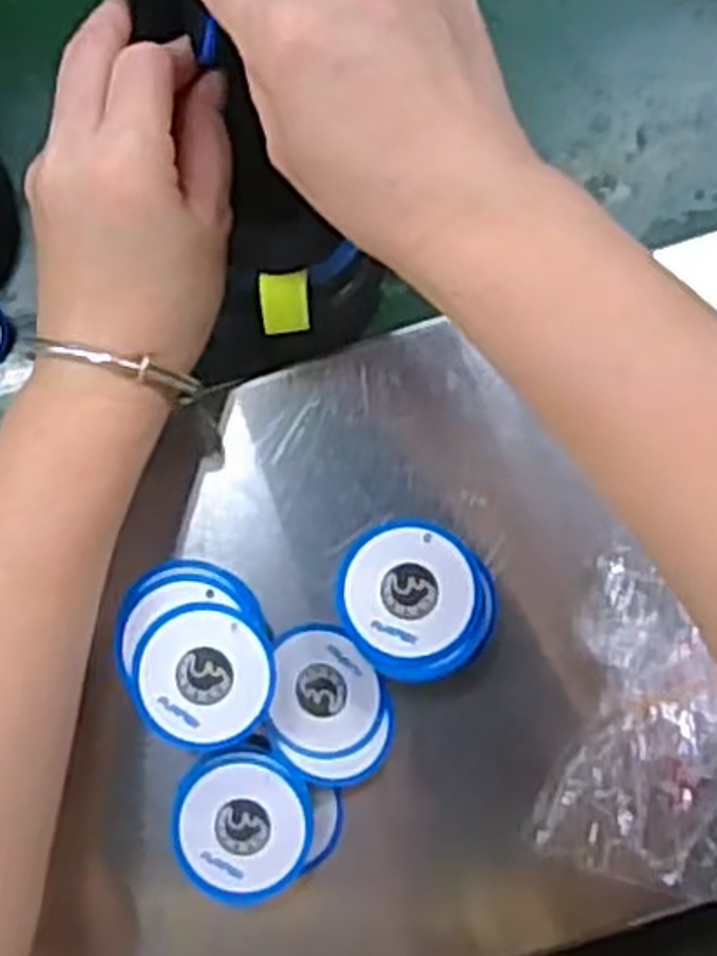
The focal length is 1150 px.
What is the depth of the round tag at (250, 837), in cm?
41.6
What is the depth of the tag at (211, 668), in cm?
40.1
